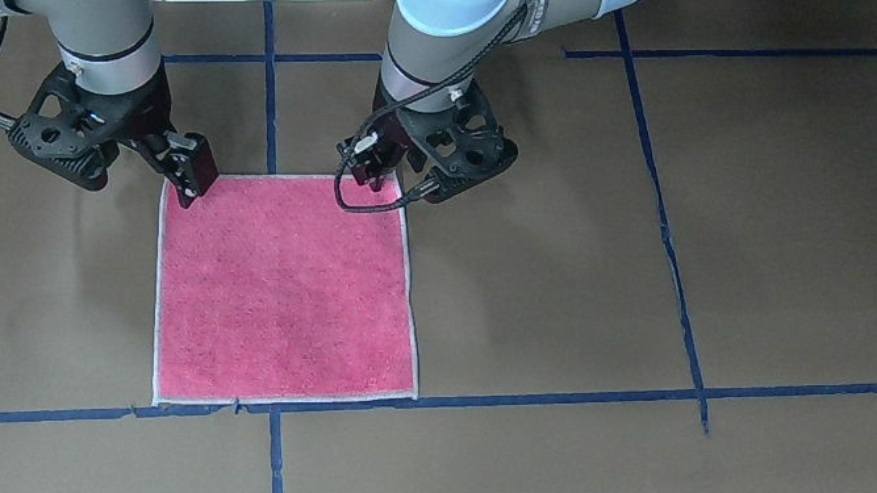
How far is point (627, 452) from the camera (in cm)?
82.5
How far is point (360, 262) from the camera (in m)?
0.894
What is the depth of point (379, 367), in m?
0.848
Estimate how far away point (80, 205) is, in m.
0.912
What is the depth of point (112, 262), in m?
0.885
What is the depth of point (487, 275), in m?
0.896
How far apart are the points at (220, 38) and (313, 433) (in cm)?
46.1
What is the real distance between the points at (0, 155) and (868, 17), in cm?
98.5
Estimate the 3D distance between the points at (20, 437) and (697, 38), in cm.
83.7
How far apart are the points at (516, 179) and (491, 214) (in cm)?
5.1
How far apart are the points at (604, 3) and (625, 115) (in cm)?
32.6
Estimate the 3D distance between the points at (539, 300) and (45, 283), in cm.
47.8
